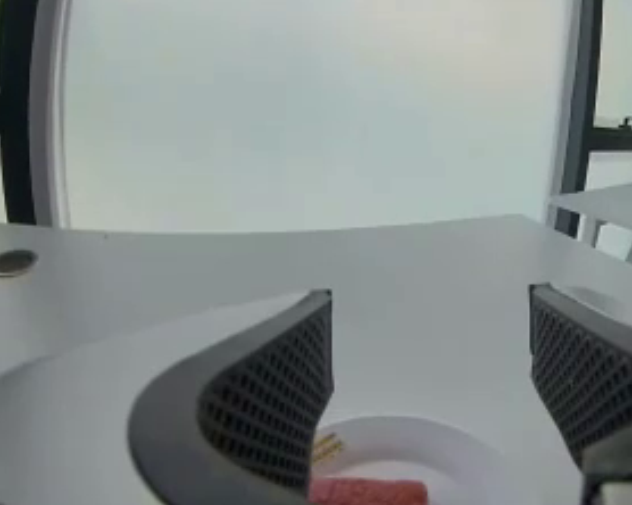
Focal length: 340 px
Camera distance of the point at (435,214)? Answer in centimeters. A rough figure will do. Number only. 102
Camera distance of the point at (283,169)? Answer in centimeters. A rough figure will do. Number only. 86
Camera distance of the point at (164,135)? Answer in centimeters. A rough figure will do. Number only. 77
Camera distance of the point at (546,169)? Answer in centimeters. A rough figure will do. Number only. 107
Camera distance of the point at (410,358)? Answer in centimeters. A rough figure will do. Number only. 31
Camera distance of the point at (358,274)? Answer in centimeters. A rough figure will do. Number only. 43
